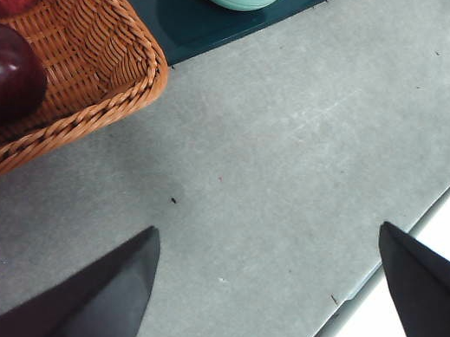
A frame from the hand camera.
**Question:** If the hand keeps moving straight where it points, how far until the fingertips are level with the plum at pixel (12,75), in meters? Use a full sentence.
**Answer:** In the pointing direction, the distance still to close between the jaws and the plum at pixel (12,75) is 0.133 meters.

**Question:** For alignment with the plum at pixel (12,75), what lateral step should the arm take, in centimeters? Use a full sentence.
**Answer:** The lateral offset of the plum at pixel (12,75) from the gripper fingertips is 15.8 centimeters left.

